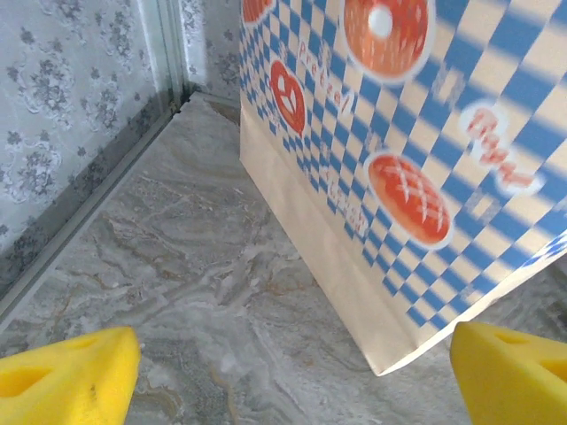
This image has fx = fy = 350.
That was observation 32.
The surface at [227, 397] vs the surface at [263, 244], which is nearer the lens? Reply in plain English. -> the surface at [227, 397]
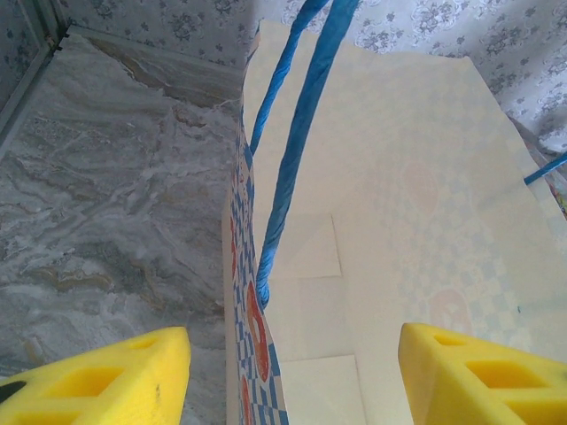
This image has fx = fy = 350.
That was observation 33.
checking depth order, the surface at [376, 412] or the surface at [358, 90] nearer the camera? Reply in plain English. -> That would be the surface at [358, 90].
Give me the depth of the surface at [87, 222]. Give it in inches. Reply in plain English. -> 15.8 inches.
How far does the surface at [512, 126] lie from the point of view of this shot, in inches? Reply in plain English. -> 9.6 inches from the camera.
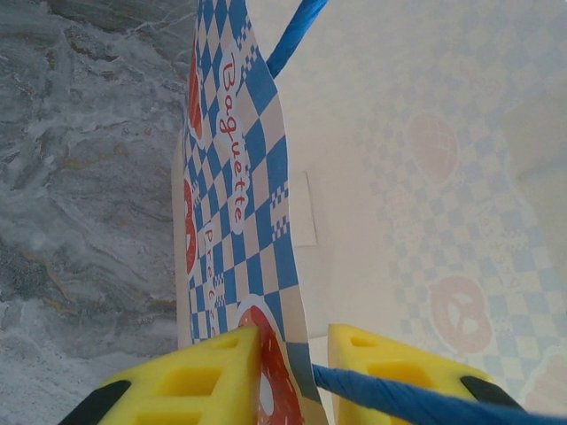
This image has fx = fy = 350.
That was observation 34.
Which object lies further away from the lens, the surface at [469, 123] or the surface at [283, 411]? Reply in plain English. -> The surface at [469, 123] is deeper.
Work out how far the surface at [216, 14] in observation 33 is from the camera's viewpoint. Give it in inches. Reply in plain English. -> Approximately 20.0 inches.
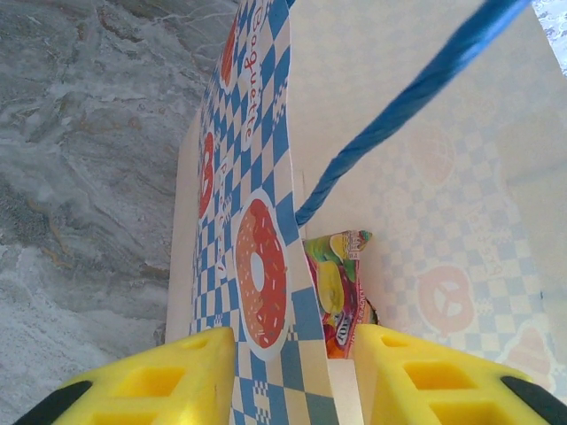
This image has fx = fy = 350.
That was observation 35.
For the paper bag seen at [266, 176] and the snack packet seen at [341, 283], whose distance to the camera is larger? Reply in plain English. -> The farther one is the snack packet.
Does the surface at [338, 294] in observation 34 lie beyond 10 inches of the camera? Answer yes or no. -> yes
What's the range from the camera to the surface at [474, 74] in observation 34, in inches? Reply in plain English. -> About 8.1 inches.
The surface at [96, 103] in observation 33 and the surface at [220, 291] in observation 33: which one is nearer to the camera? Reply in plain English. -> Closer: the surface at [220, 291] in observation 33
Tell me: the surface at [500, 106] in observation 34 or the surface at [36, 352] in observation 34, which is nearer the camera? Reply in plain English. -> It looks like the surface at [500, 106] in observation 34 is nearer.
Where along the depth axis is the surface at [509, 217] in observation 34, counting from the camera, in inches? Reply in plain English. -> I'd say 8.1 inches.
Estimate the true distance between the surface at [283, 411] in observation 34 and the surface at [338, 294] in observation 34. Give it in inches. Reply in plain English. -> It comes to 11.3 inches.
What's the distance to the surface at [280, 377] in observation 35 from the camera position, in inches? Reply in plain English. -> Looks like 3.9 inches.
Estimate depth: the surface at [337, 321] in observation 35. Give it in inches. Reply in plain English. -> Its depth is about 12.3 inches.
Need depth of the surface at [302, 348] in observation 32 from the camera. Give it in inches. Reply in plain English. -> Close to 11.7 inches.
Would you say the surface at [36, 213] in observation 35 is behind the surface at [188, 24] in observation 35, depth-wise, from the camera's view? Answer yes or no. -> no
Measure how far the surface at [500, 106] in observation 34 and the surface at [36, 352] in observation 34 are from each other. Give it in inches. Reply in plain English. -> About 14.7 inches apart.
